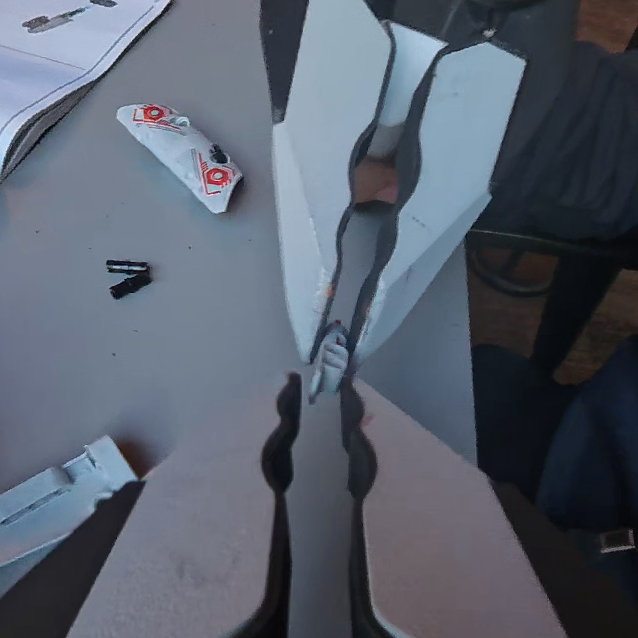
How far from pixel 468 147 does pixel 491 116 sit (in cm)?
1.2

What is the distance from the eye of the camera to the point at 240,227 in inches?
10.31

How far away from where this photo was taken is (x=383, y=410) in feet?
0.370

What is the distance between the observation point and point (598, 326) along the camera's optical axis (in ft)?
4.301

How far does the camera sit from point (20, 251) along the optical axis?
0.766 ft

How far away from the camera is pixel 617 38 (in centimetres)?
236.9

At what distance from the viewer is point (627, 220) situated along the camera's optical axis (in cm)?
36.3

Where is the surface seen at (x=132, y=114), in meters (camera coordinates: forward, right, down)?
(0.281, -0.088, -0.091)

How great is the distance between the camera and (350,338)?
155mm

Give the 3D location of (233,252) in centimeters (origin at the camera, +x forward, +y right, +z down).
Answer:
(25.0, -3.8, -2.6)

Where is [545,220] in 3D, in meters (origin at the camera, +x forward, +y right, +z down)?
(0.388, 0.154, -0.061)

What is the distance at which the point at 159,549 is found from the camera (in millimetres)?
76

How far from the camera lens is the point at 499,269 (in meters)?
1.368
